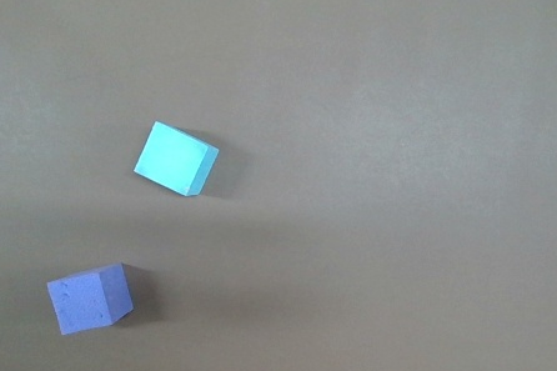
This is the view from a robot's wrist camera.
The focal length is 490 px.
Identify the direction, left or right, in which the purple block at pixel column 90, row 297 must move to be horizontally centred in the picture.
a: right b: left
=> a
What camera-frame translation would place the light blue block at pixel column 176, row 160 exactly where the purple block at pixel column 90, row 297 is (left/right, up/down, forward/back)?
a: right by 3.8 in, up by 5.8 in and forward by 0.5 in b: right by 3.8 in, down by 5.8 in and forward by 0.5 in c: left by 3.8 in, down by 5.8 in and forward by 0.5 in d: left by 3.8 in, up by 5.8 in and forward by 0.5 in
=> c
From what you can see, is the light blue block at pixel column 176, row 160 narrow enough to fit between fingers opened to 7 in?
a: Yes b: No
=> a
